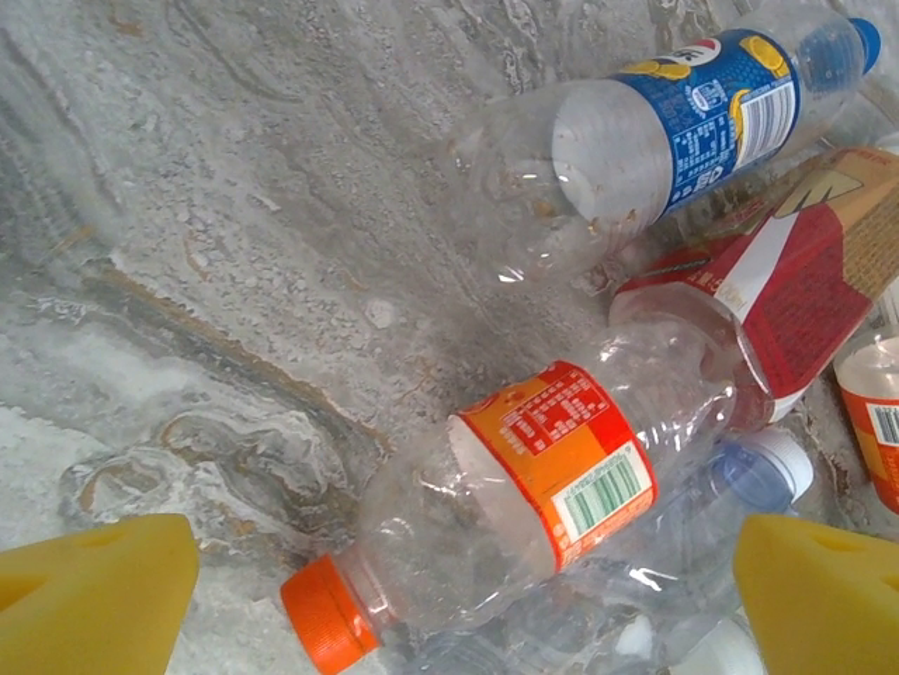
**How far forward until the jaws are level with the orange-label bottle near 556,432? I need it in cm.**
6.9

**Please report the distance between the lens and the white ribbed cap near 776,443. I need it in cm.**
22.2

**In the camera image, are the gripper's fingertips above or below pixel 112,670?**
Above

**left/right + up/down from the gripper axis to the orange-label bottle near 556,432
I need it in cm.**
2.8 right and 2.6 down

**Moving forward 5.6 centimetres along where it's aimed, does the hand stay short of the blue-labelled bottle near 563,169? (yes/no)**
Yes

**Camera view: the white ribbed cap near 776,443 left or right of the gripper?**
right

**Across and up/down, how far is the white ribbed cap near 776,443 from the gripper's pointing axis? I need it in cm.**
12.7 right and 6.3 down

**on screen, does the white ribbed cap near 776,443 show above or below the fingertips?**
Above

